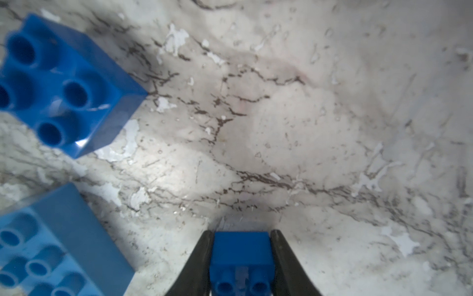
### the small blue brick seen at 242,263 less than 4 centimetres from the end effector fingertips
Yes.

